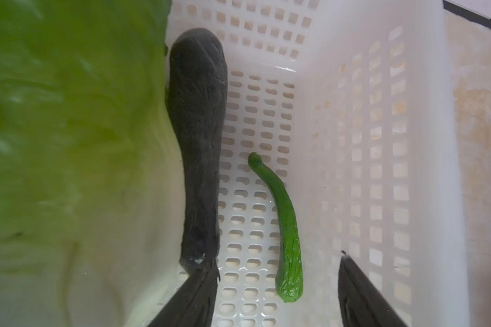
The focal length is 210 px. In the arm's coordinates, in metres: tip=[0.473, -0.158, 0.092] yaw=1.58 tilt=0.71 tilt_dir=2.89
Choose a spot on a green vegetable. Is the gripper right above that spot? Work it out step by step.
Green vegetable: at (285, 229)
Where the gripper would land: (252, 241)
Offset right in the image: about 0.022 m
Offset up in the image: about 0.010 m
Image right, in the arm's axes = (cos(yaw), sin(yaw)) = (cos(1.58), sin(1.58)) = (-0.009, 1.000)
Image up, in the arm's axes = (-sin(yaw), cos(yaw)) = (-1.000, -0.009)
Move = offset right * image right + offset up * image up = 0.022 * (-0.009, 1.000) + 0.010 * (-1.000, -0.009) = (-0.010, 0.022) m
New position = tip + move = (0.473, -0.158) + (-0.010, 0.022) = (0.463, -0.136) m
Length of the move = sqrt((-0.010)^2 + 0.022^2) = 0.024 m
Lined up (within 0.02 m)? 0.024 >= 0.02, so no
